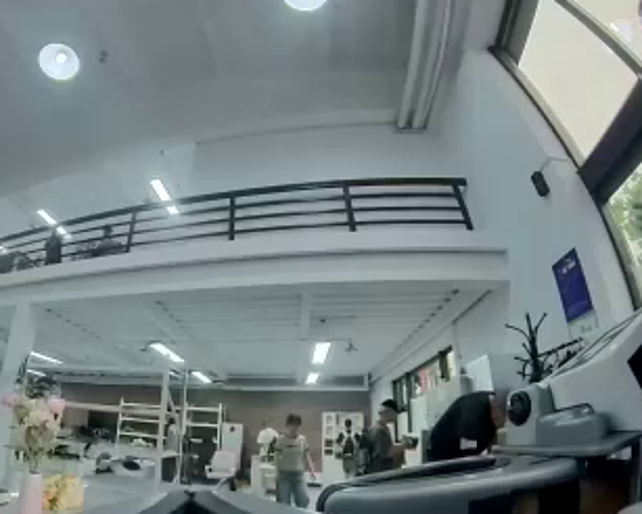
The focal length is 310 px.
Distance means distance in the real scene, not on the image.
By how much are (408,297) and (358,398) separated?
2.503 m

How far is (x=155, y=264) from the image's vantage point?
276.8 centimetres

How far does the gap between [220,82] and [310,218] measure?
6.934ft

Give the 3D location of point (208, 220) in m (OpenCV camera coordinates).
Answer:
(-1.186, -0.437, 3.370)

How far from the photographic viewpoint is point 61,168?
3.747m

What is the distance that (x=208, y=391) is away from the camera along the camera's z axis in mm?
4819

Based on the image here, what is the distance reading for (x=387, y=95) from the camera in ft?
13.949

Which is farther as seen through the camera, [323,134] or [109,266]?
[323,134]

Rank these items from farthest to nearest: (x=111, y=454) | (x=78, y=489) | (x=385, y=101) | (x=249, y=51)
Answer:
(x=385, y=101) > (x=249, y=51) > (x=111, y=454) > (x=78, y=489)

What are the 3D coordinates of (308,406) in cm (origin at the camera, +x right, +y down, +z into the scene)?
(-9.0, 256.2, 524.4)

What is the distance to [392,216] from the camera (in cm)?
353.9

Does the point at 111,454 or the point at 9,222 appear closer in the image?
the point at 111,454

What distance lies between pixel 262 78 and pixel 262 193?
5.071 feet

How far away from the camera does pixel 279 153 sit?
163.40 inches

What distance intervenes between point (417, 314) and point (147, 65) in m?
4.617

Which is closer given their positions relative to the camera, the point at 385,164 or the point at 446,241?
the point at 446,241

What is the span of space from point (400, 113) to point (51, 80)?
4.417m

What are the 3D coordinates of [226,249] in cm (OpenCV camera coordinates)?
(-84.8, -8.8, 289.9)

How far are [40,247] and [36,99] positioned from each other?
215.1cm

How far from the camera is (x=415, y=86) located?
3.761 meters

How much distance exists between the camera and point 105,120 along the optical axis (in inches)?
143.95

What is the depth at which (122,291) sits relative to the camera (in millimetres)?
2690

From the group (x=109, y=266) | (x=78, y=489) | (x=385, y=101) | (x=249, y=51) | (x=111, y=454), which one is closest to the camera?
(x=78, y=489)
